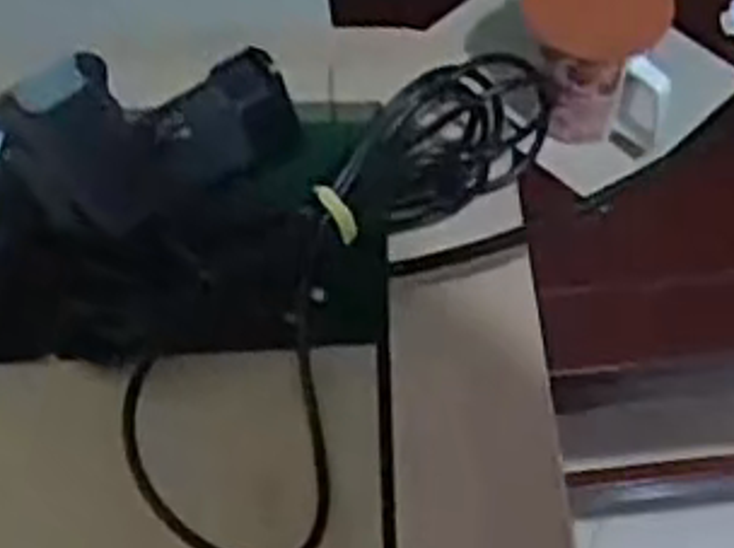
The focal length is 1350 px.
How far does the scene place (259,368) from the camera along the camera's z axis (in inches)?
17.93

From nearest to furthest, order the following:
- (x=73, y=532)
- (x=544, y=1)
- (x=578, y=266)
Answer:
(x=73, y=532), (x=578, y=266), (x=544, y=1)

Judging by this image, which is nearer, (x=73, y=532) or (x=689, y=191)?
(x=73, y=532)

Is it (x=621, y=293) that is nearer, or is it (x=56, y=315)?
(x=56, y=315)

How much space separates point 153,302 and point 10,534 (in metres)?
0.087

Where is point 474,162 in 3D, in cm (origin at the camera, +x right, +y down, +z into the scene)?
(3.8, -3.9, 47.5)

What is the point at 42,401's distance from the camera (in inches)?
17.16

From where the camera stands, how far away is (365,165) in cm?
46.1

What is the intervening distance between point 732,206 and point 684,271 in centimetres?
5.6

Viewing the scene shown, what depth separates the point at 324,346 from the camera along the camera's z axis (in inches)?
18.08

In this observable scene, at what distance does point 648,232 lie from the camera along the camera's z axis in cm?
85.8

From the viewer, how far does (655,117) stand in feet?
2.947

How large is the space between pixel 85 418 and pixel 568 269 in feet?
1.541

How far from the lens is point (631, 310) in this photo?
2.786 ft

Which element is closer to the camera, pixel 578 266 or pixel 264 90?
pixel 264 90

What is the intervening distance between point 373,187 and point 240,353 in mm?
72

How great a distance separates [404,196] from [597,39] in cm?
59.1

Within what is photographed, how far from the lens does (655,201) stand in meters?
0.860

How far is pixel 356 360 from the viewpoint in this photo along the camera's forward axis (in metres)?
0.456

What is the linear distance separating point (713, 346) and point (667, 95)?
168 millimetres

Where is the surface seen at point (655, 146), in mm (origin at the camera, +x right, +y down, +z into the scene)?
(200, -89, 928)

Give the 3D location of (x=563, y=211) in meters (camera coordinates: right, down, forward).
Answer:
(0.126, -0.040, 0.862)

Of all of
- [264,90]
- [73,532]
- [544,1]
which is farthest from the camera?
[544,1]
